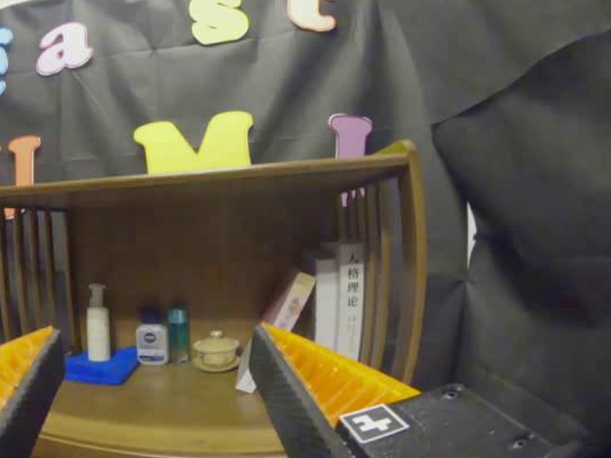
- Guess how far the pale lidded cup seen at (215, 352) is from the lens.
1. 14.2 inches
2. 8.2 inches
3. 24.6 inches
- 3
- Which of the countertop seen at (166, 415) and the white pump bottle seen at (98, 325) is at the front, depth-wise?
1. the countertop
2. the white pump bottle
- 1
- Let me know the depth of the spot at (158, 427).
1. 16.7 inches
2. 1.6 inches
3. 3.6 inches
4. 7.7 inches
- 1
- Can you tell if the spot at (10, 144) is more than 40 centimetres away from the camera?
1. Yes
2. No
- 1
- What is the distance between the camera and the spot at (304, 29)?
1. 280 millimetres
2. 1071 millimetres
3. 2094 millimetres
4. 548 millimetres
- 2
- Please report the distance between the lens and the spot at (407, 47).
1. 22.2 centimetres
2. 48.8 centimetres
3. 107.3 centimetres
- 3
